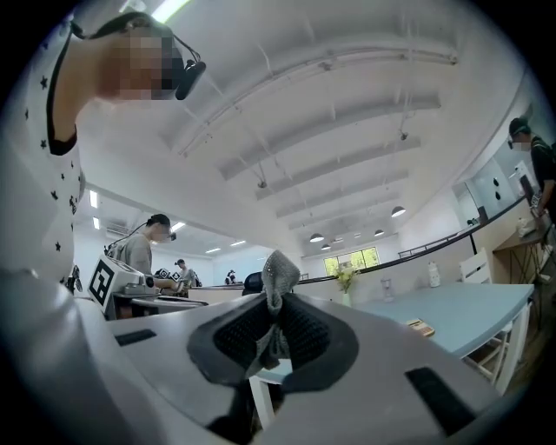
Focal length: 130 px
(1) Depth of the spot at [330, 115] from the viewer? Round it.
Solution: Roughly 199 cm.
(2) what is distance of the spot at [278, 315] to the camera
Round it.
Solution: The camera is 9 cm from the spot at [278, 315].
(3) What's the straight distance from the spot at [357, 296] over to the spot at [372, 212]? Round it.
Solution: Somewhere around 597 cm.
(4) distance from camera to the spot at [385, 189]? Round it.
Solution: 415 cm or so.
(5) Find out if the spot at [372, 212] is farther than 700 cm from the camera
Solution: no
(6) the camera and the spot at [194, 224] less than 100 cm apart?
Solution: no
